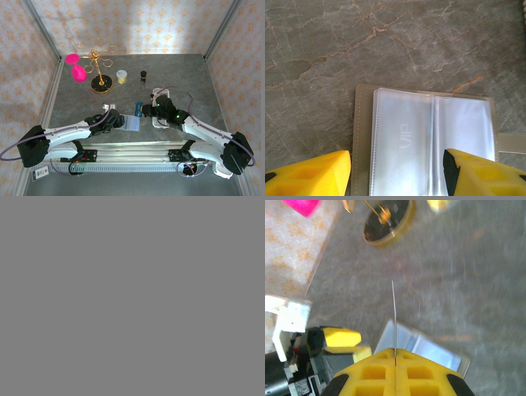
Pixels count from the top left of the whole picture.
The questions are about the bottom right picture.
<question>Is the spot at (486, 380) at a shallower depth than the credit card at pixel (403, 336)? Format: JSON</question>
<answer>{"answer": true}</answer>
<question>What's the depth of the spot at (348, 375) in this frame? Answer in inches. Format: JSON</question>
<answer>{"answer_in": 2.5}</answer>
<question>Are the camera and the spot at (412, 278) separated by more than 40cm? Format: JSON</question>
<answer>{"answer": false}</answer>
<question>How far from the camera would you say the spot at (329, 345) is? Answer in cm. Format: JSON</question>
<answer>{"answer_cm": 25.9}</answer>
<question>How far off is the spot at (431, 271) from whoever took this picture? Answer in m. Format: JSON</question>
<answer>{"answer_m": 0.289}</answer>
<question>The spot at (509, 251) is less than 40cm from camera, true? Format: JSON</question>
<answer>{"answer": true}</answer>
